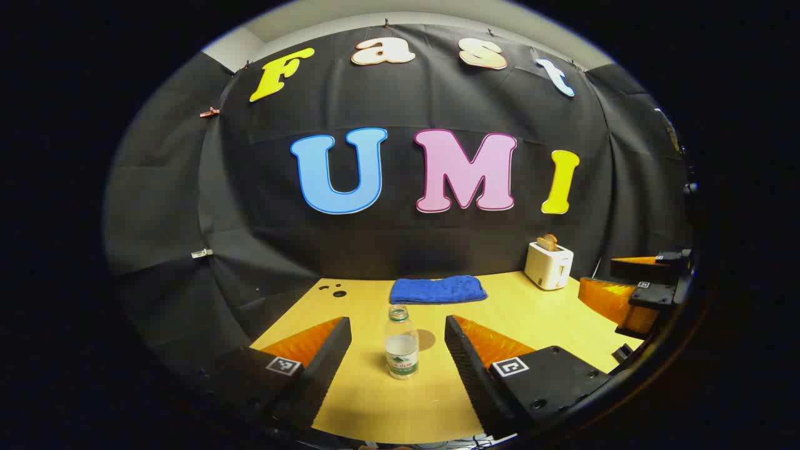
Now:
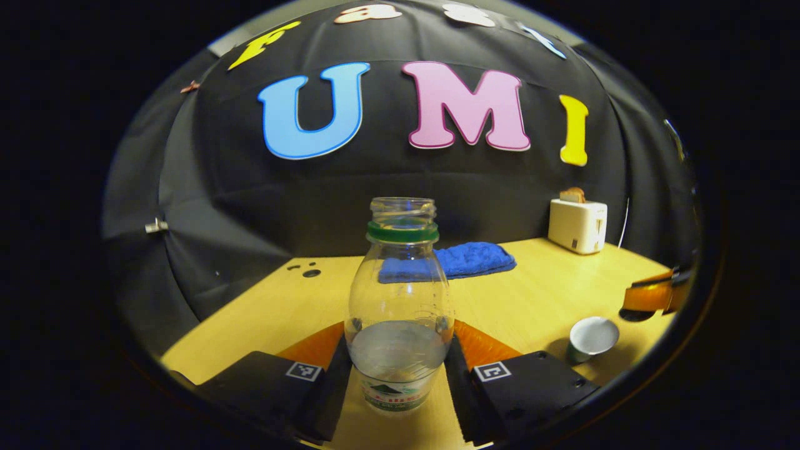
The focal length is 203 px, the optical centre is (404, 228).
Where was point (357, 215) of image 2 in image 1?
[374, 252]
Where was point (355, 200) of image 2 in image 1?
[374, 243]
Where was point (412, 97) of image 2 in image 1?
[421, 166]
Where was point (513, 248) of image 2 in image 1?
[490, 281]
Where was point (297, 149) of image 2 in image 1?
[331, 206]
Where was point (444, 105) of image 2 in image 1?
[445, 175]
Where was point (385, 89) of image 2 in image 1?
[400, 156]
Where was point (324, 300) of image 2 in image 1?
[353, 315]
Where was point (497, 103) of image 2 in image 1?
[490, 170]
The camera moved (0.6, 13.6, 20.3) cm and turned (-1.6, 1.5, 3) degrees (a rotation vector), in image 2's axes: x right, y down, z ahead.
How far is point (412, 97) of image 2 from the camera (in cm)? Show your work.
In image 1: (421, 166)
Lens distortion: too large to triangulate
Depth ≈ 40.2 cm
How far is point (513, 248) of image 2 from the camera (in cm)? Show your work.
In image 1: (490, 281)
Lens distortion: too large to triangulate
Depth ≈ 57.7 cm
